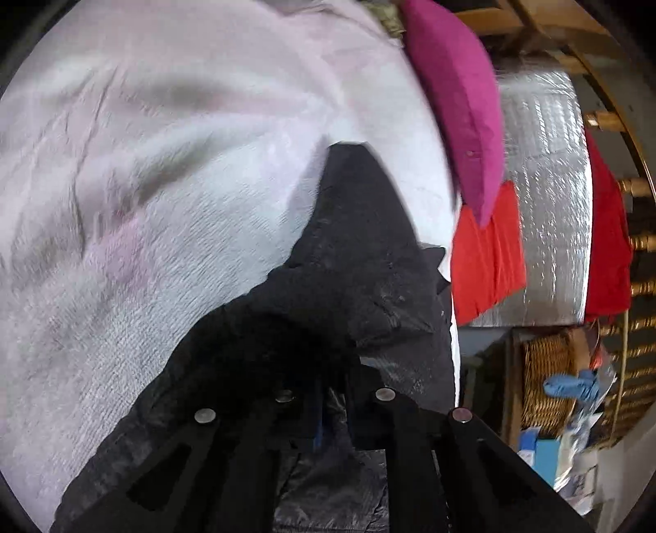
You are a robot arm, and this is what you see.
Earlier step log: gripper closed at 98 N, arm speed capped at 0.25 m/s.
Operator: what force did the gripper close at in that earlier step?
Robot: It closed at 98 N.
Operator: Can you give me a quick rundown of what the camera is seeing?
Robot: The gripper is over a large pale fluffy blanket, with a crumpled black shiny fabric item at its jaws. Off to one side there's a magenta pillow, some red fabric items and a silvery quilted foil-like sheet. Further back is a wicker basket with assorted clutter and some turned wooden spindles.
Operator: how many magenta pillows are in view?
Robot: There is one magenta pillow.
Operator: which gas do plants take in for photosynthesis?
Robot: Plants take in carbon dioxide.
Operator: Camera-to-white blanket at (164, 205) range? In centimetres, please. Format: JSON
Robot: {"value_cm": 8.9}
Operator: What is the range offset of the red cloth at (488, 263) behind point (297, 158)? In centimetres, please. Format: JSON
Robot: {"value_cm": 50.0}
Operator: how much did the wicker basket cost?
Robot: Can't tell from a photo.
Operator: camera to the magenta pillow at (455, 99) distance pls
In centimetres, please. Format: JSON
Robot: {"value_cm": 26.2}
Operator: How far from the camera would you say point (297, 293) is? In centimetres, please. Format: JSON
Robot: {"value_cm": 12.5}
